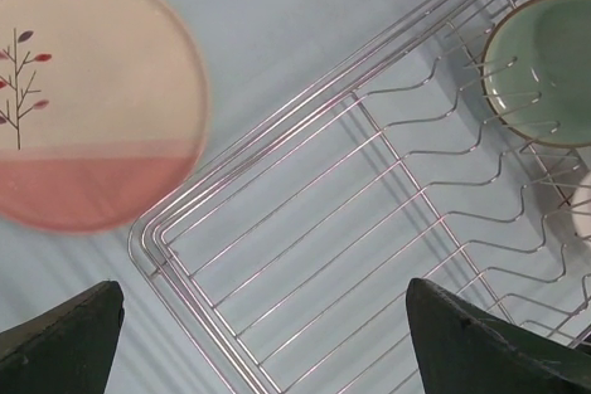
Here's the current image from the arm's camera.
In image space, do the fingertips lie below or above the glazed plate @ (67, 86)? Below.
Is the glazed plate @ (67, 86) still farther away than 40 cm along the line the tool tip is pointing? No.
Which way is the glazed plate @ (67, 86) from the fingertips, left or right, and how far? 15.4 cm left.
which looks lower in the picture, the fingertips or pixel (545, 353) Pixel (545, 353).
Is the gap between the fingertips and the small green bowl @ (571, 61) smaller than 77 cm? Yes.
